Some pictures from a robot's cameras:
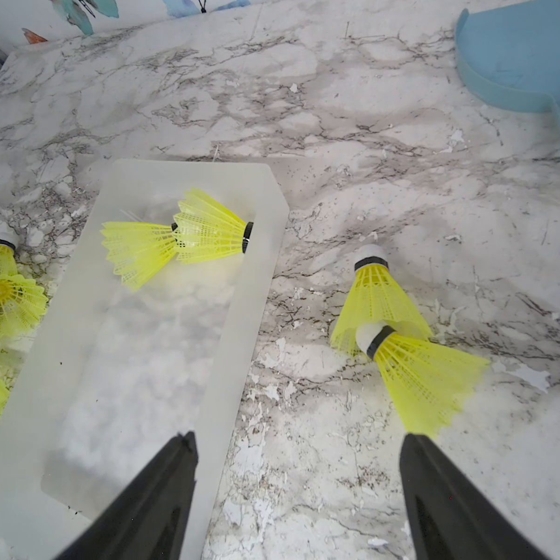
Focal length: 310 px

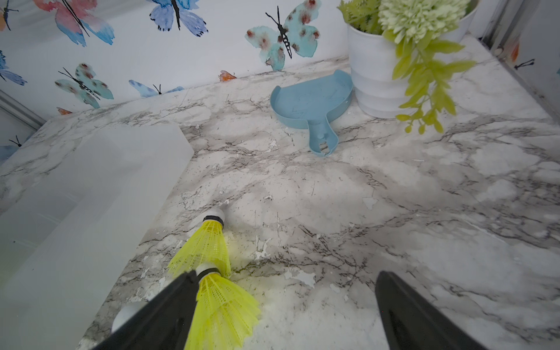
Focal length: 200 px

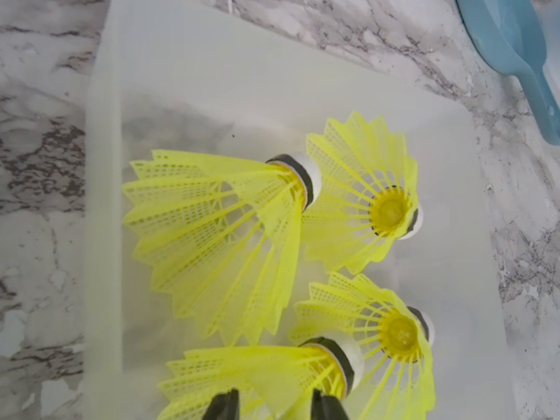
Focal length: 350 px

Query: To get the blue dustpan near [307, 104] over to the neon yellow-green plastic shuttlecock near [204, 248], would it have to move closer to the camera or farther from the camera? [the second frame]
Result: Closer
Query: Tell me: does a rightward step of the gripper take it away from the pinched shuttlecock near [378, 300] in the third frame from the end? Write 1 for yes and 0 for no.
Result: 0
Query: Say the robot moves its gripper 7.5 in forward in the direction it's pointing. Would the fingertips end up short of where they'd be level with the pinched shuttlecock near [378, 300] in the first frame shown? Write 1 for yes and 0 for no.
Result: 0
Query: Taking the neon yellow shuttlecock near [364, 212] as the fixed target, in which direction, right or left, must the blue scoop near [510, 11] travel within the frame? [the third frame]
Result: Left
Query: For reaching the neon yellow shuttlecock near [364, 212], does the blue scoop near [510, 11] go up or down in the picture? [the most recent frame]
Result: Down
